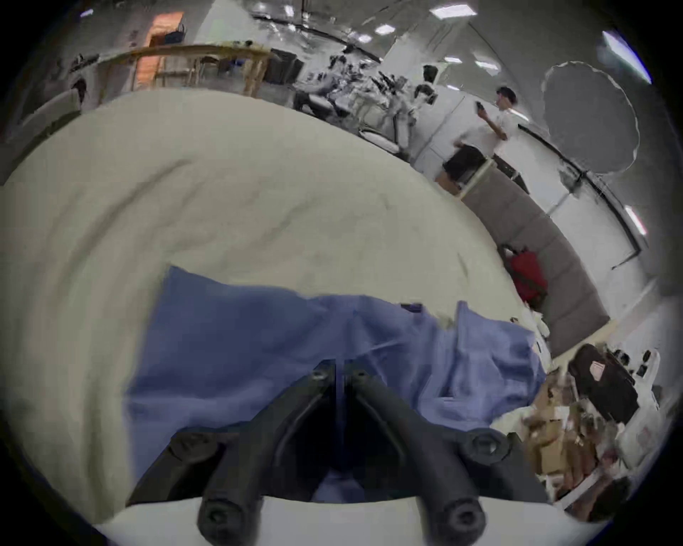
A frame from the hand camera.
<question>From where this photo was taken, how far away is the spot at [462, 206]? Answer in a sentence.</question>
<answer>The depth at the spot at [462, 206] is 92.8 centimeters.</answer>
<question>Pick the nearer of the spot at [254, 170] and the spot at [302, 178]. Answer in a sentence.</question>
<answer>Between the spot at [254, 170] and the spot at [302, 178], the lens is nearest to the spot at [254, 170].</answer>
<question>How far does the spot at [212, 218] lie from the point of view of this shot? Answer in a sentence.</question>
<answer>The camera's distance to the spot at [212, 218] comes out to 15.5 centimeters.</answer>
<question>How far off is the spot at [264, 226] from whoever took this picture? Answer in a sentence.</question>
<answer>The estimated depth of the spot at [264, 226] from the camera is 18.0 centimeters.</answer>
